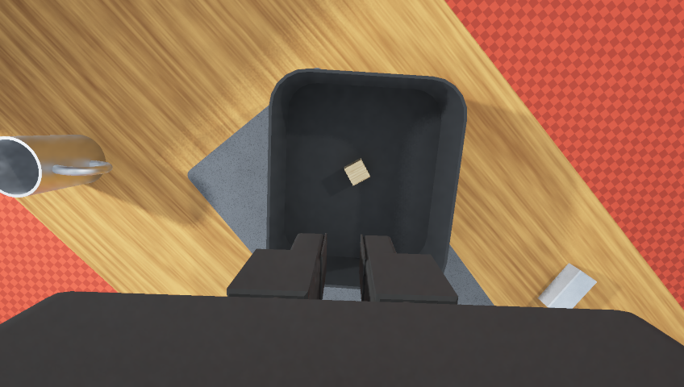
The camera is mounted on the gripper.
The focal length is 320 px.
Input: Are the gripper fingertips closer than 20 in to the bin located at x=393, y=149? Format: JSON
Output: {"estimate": true}
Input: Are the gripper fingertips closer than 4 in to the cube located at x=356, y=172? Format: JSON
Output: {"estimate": false}
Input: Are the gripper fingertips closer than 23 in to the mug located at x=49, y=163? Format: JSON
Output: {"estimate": true}
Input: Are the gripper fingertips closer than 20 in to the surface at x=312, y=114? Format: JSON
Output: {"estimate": true}
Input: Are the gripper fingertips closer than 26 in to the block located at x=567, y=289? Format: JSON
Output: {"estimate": true}
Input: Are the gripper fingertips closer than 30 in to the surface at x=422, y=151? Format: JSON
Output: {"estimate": true}
